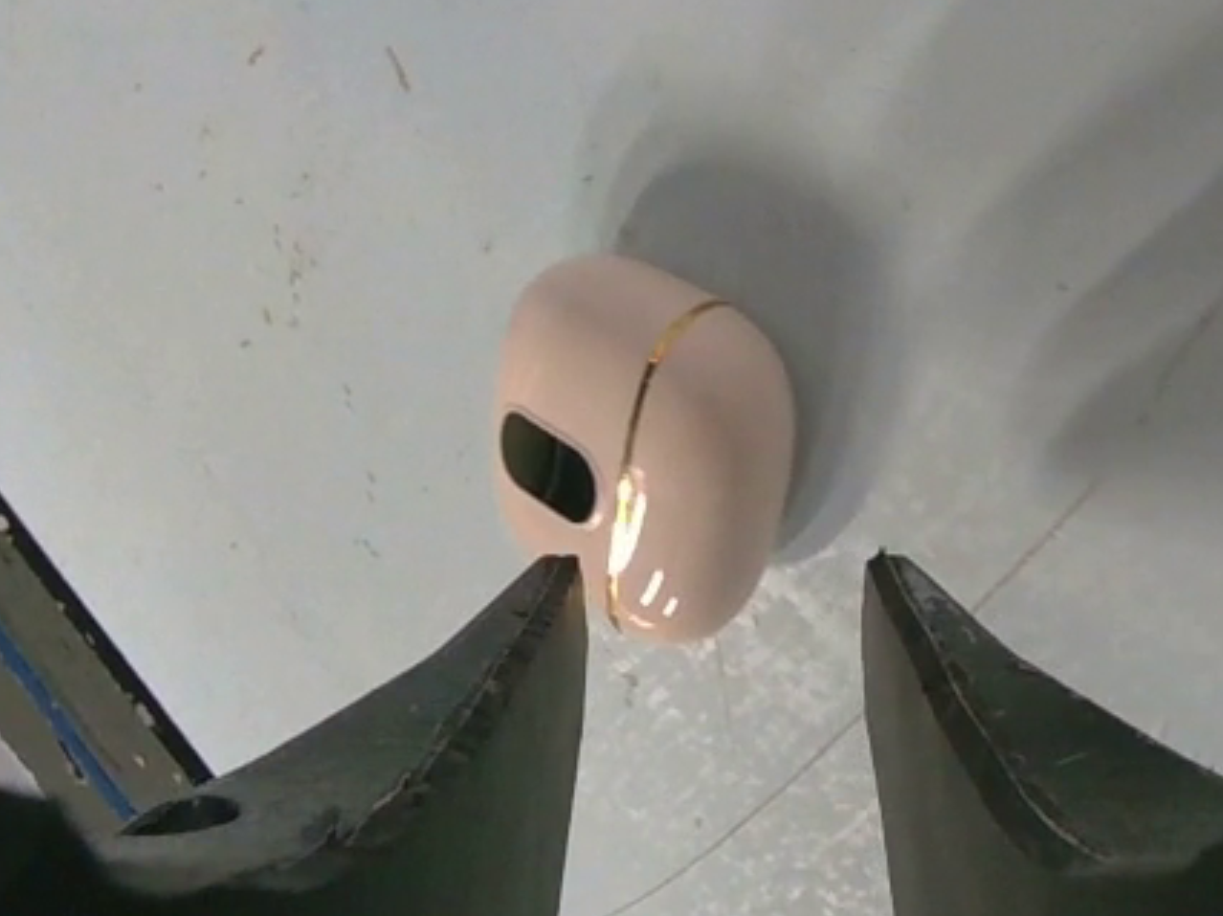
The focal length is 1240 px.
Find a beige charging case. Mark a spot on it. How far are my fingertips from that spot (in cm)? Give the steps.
Where the fingertips would meet: at (723, 578), depth ≈ 14.9 cm
Beige charging case: at (644, 394), depth ≈ 15.5 cm
Forward = object depth − fingertip depth = 15.5 − 14.9 = 0.6 cm
Right of the fingertips ≈ -1.0 cm
Down from the fingertips ≈ -2.2 cm
Distance = √(forward² + right² + down²) = √(0.6² + (-1.0)² + (-2.2)²) = 2.5 cm
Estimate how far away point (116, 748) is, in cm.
38.7
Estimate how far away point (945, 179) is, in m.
0.14
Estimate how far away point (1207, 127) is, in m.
0.12
